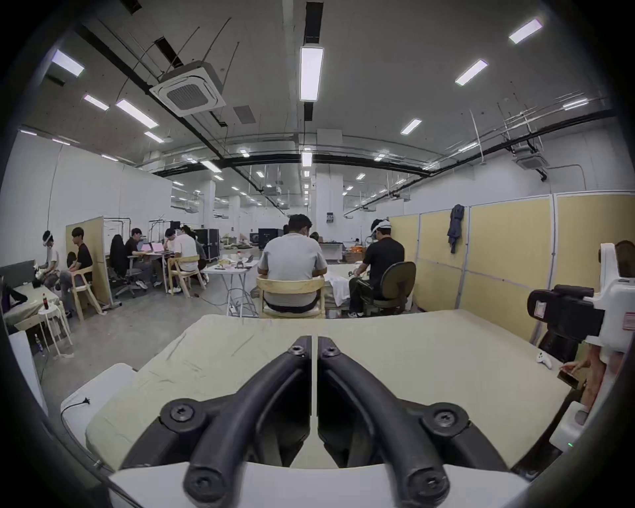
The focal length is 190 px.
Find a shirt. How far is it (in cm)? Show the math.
Pixel: (384, 253)
Opposite edges: (369, 271), (397, 241)
Span in the image = sqrt((397 - 369)^2 + (271 - 241)^2) = 41 px
Real span: about 41.4 cm
Distance = focal length * real span / span in the image = 190 * 41.4 / 41 = 191.9 cm
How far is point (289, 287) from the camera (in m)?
1.286
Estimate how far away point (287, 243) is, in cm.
146.5
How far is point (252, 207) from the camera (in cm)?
760.5
